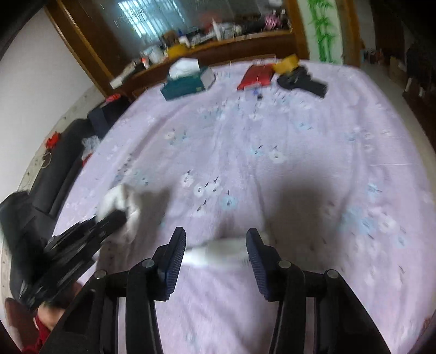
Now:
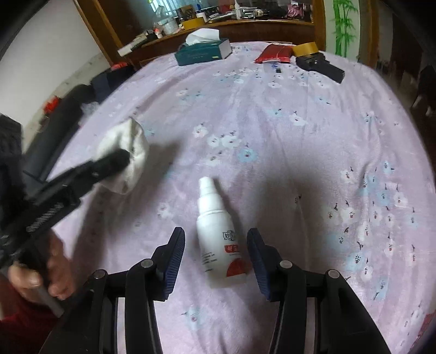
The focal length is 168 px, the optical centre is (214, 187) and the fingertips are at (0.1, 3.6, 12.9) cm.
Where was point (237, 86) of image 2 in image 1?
[219, 124]
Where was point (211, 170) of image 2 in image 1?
[197, 221]
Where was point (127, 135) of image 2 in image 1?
[121, 198]
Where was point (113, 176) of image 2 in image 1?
[117, 231]
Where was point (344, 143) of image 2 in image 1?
[325, 174]
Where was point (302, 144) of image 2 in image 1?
[281, 184]
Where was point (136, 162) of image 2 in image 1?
[133, 218]
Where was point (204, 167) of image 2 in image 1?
[192, 218]
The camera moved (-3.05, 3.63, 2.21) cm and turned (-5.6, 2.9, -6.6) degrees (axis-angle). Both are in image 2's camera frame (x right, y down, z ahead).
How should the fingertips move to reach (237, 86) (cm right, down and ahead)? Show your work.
In image 1: (219, 124)
Lens distortion: too large to triangulate
Estimated depth ≈ 25.5 cm
Right of the camera ≈ 3.9 cm
Down from the camera ≈ -18.0 cm
Offset = (right, down, depth) - fingertips = (3.9, -18.0, 25.5) - (0.1, 3.6, 12.9) = (3.8, -21.6, 12.6) cm
If I closed now, would that point be between the fingertips? no
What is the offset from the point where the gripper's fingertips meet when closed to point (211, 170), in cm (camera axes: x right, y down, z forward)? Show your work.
In image 1: (197, 221)
Lens distortion: small
Corrected for the turn = (197, 221) rotated by (5.6, -2.9, 6.6) degrees = (186, 202)
Shift in y = 202 - 170 = 32 px
Pixels from centre = 202 - 187 = 15 px
Depth = (focal length · move down - pixels from centre · move ahead) / shift = (168 · 3.63 - 15 · 2.21) / 32 = (609.84 - 33.15) / 32 = 576.69 / 32 = 18.0 cm
Right of the camera = (x - centre x) · depth / focal length = (211 - 214) · 18.0 / 168 = -0.3 cm
Down from the camera = (y - centre y) · depth / focal length = (170 - 187) · 18.0 / 168 = -1.8 cm
Offset = (right, down, depth) - fingertips = (-0.3, -1.8, 18.0) - (0.1, 3.6, 12.9) = (-0.4, -5.4, 5.1) cm
If I closed now, would that point be between the fingertips? no
